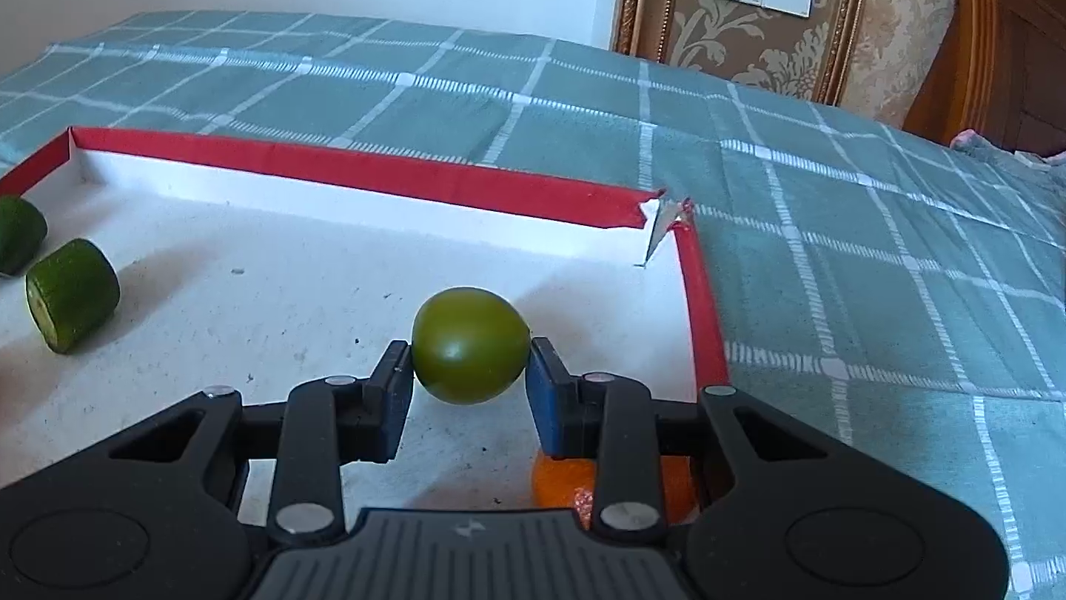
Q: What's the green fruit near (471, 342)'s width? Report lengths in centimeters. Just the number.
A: 3.0
